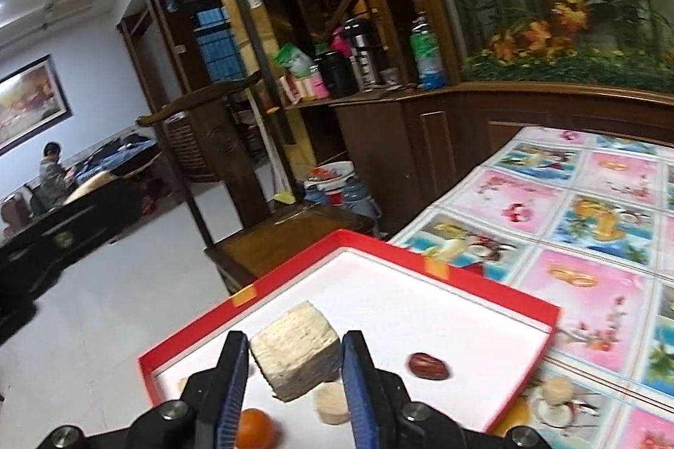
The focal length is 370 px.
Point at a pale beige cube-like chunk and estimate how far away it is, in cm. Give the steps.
Position in the image: (297, 351)
Edges: (263, 374), (334, 331)
Span in the image = sqrt((334 - 263)^2 + (374 - 331)^2) = 83 px
Physical span: about 2.6 cm
Depth = focal length * physical span / span in the image = 370 * 2.6 / 83 = 11.6 cm
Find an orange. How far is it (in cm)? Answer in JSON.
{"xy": [254, 432], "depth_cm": 21.9}
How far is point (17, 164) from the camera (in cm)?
372.9
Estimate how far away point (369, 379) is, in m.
0.091
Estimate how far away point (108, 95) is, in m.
4.245
